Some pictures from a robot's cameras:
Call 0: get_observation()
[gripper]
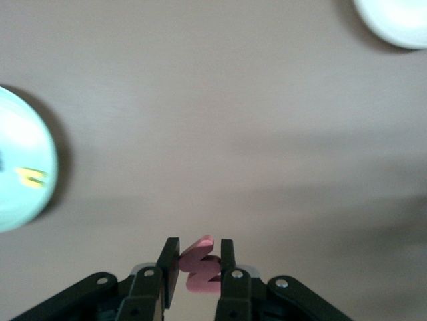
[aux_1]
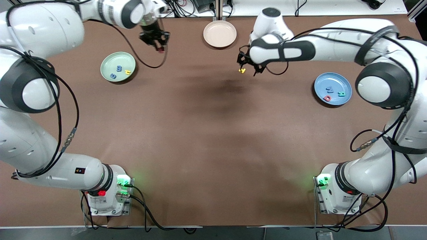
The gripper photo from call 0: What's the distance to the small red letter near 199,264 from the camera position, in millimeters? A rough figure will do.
About 156mm.

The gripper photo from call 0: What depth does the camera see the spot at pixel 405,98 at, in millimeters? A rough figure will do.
About 363mm.

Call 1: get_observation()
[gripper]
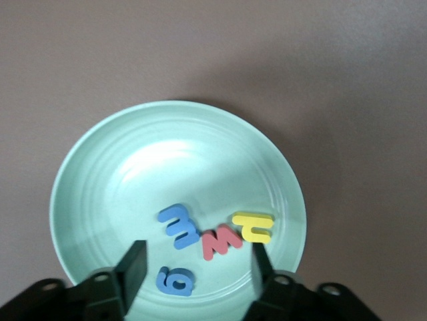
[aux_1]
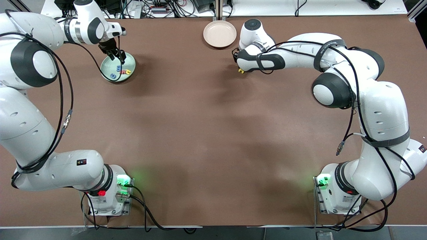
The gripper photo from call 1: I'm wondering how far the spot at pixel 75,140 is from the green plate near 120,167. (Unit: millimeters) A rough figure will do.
About 44mm.

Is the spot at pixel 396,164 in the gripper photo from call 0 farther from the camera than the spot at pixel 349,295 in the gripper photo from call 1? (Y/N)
Y.

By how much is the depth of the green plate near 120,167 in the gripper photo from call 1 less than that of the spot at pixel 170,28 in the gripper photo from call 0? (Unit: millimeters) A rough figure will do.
126mm.

